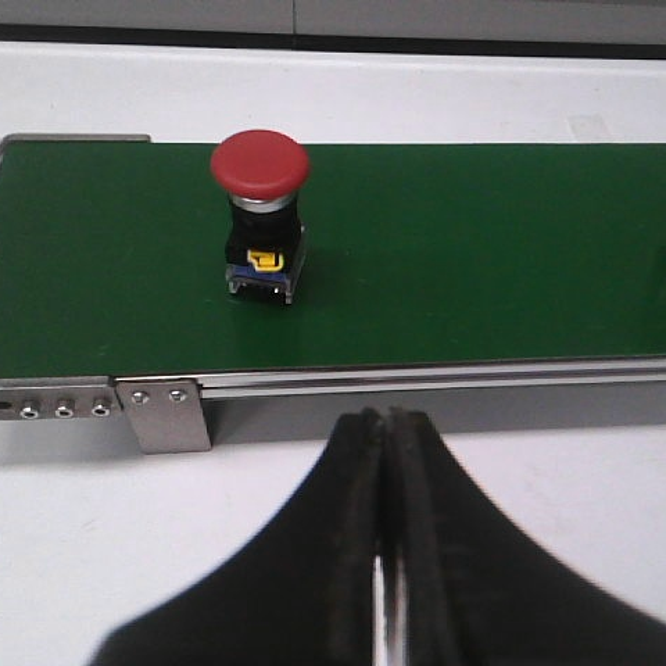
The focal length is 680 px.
Before I do anything, I need to know how wide the red button at pixel column 261, row 165 is.
about 3.8 centimeters
What's the depth to the red button at pixel column 261, row 165?
about 27.2 centimeters
